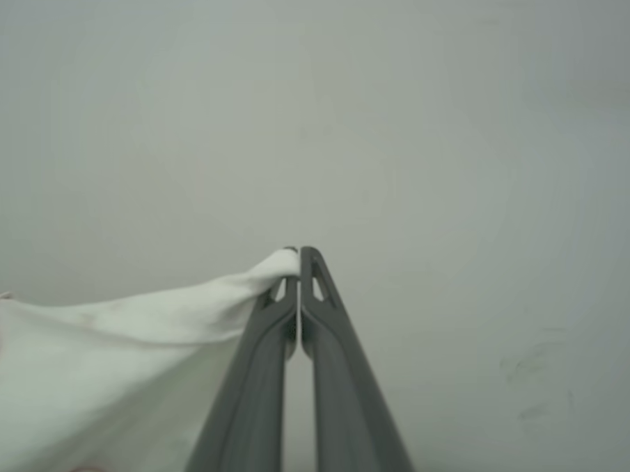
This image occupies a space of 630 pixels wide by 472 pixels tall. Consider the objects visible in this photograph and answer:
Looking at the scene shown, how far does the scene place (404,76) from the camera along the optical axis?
375 mm

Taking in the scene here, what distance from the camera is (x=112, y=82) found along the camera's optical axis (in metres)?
0.36

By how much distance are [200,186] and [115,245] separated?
135mm

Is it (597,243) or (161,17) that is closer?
(161,17)

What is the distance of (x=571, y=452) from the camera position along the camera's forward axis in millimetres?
523

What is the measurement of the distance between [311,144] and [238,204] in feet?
0.36

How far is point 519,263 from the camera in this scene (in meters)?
0.44

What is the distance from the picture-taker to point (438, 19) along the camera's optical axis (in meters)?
0.36

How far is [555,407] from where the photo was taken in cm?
49.9

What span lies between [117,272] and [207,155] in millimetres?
193

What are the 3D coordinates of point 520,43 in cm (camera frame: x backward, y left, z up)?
(-37.1, -22.2, 20.9)

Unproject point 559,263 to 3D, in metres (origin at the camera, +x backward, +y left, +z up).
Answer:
(-0.442, -0.312, -0.034)

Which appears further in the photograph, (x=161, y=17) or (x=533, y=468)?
(x=533, y=468)

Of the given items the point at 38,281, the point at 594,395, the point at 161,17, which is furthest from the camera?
the point at 594,395

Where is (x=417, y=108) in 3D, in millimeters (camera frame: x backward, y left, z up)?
(-385, -114, 143)

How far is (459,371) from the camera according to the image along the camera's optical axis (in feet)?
1.57

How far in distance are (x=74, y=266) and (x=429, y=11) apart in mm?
514

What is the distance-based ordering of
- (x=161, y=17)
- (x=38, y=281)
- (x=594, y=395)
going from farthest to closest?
(x=594, y=395)
(x=38, y=281)
(x=161, y=17)

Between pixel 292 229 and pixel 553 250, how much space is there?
32.9cm

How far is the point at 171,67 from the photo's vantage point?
363 mm

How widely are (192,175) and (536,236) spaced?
427 millimetres

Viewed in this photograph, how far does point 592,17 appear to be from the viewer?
1.197 feet
